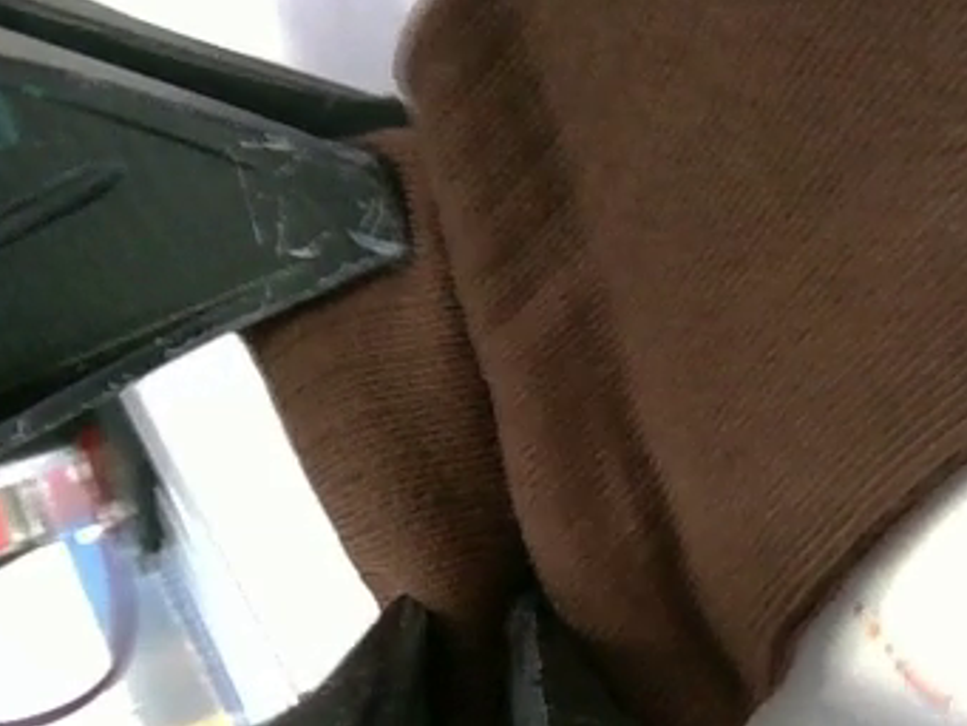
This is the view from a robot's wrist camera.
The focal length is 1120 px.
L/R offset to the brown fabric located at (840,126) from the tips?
32 mm right, roughly.
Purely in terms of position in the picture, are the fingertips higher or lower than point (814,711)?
The fingertips are higher in the picture.
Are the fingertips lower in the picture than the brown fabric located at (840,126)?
Yes.
